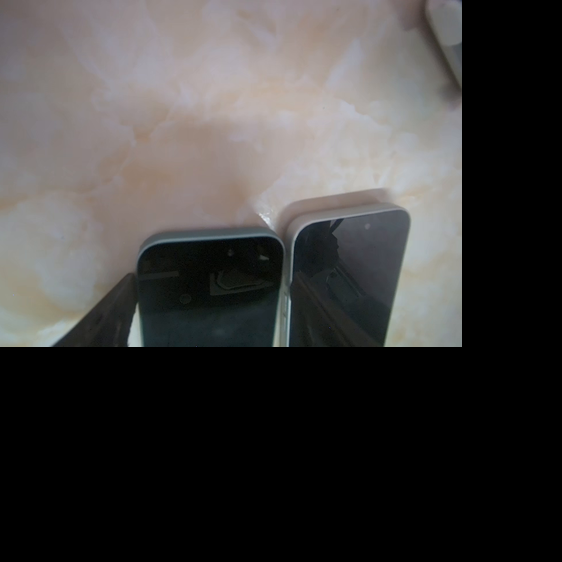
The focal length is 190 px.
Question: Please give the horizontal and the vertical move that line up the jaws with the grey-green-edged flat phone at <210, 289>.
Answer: Left 0.1 centimetres and down 0.3 centimetres

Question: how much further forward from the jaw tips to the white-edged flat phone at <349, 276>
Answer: 1.1 centimetres

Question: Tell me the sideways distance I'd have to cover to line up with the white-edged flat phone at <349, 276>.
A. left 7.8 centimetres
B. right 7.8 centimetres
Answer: B

